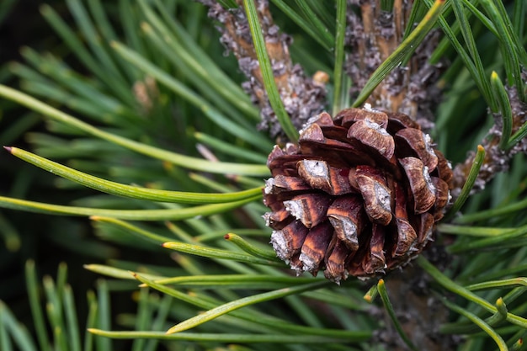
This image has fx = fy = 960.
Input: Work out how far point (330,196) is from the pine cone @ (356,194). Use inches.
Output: 0.2 in
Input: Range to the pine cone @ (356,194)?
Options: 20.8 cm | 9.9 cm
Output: 20.8 cm
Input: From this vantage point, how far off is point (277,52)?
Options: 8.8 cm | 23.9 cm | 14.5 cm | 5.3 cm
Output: 23.9 cm
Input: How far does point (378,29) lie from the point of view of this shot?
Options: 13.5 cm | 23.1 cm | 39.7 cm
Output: 23.1 cm
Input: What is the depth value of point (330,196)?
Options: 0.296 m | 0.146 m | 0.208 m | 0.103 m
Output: 0.208 m
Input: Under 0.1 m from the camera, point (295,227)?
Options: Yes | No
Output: No
